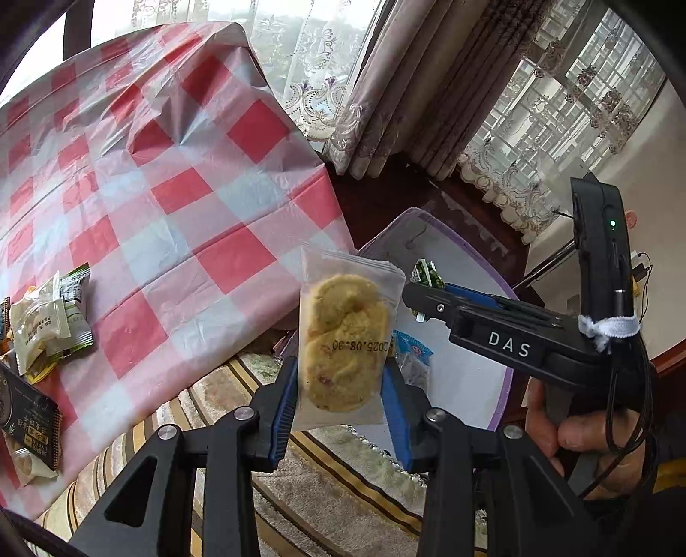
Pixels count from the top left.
<question>Next: point 477,185 or the red-and-white checked plastic cloth at pixel 171,193, which is closer to the camera?</question>
<answer>the red-and-white checked plastic cloth at pixel 171,193</answer>
<question>Does the camera see point 487,246 from a shorter distance than the round yellow biscuit at pixel 345,342? (Y/N)</question>
<answer>N</answer>
<question>What is the distance between the round yellow biscuit at pixel 345,342 and the red-and-white checked plastic cloth at pixel 171,193, measured point to point?</question>
<answer>~24.8cm</answer>
<question>What depth would a depth sensor at the camera report for point 482,322?</question>
<answer>~10.8cm</answer>
<question>Next: point 512,233 or point 520,128, which is closer to the camera?</question>
<answer>point 520,128</answer>
<question>Does point 411,201 sit beyond the 100cm mark from the camera? (Y/N)</question>
<answer>Y</answer>
<question>So how far away from us is point 564,271 in this picture?</question>
<answer>~112.2cm</answer>
